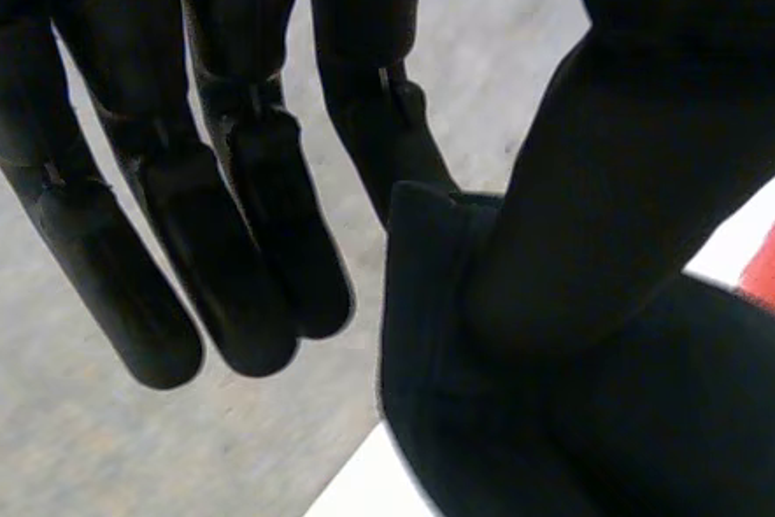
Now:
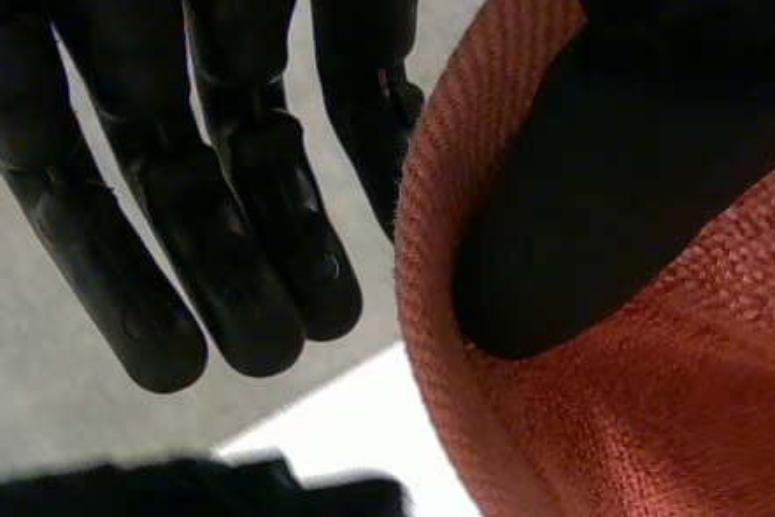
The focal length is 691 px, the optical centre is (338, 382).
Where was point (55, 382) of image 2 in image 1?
out of view
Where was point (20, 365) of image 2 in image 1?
out of view
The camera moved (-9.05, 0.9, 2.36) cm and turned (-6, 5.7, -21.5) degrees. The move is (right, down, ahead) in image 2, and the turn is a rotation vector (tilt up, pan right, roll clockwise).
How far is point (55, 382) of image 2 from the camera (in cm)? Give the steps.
In image 1: out of view, so can't triangulate
Depth by eye ≈ 56.9 cm
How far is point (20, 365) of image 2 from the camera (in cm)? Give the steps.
In image 1: out of view, so can't triangulate
Depth by eye ≈ 55.4 cm
